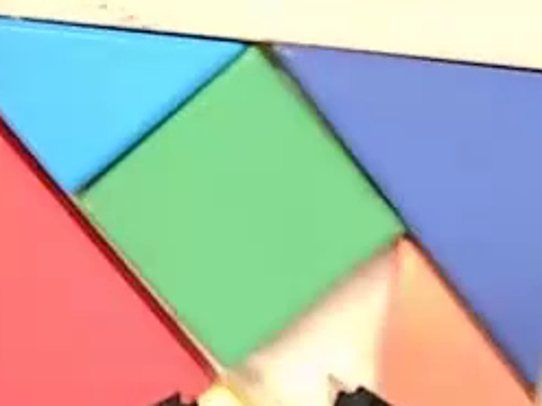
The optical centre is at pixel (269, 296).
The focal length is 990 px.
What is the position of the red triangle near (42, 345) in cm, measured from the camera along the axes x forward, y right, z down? 16.3, -3.7, 0.8
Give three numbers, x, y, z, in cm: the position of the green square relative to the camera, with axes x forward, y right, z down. 15.9, -0.4, -1.4
